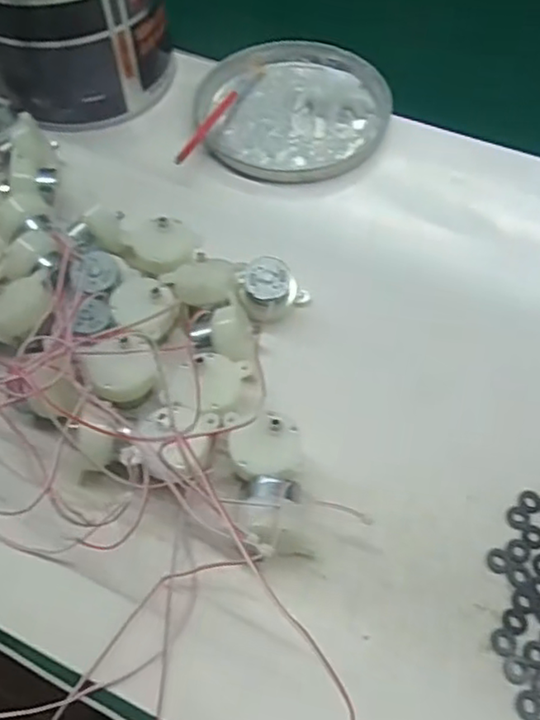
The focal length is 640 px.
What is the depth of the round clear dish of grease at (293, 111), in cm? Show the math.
Edges: (192, 111), (393, 111)
True size ≈ 13.9 cm
Apparent size = 393 − 192 = 201 px
Depth = focal length × true size ÷ apparent size = 640 × 13.9 ÷ 201 = 44.3 cm
